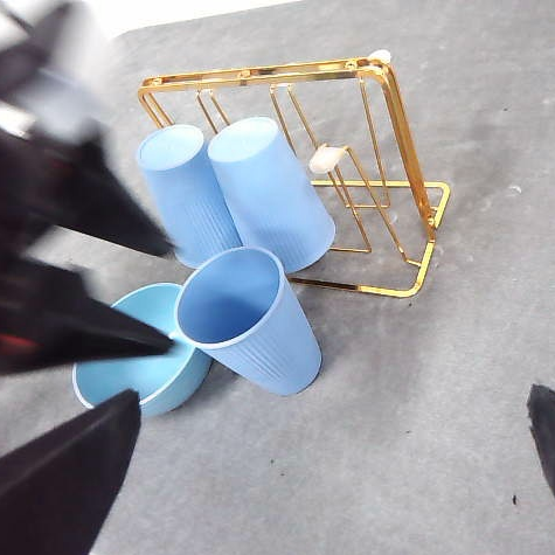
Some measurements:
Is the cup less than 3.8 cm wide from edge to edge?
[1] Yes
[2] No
2
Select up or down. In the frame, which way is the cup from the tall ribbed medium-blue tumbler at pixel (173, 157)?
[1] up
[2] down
2
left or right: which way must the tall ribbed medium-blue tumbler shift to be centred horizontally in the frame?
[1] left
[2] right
2
